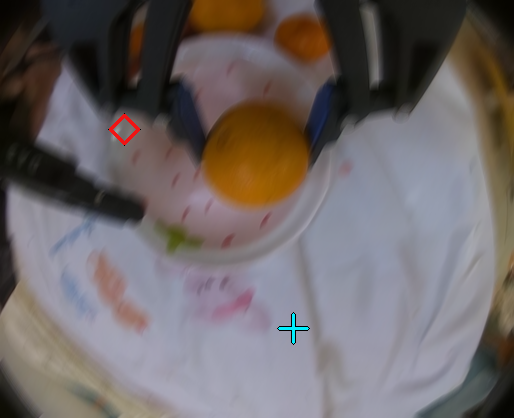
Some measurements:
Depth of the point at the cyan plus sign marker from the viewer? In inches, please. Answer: 7.1
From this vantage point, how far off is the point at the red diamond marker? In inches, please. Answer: 5.8
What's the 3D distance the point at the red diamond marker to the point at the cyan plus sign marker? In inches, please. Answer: 10.3
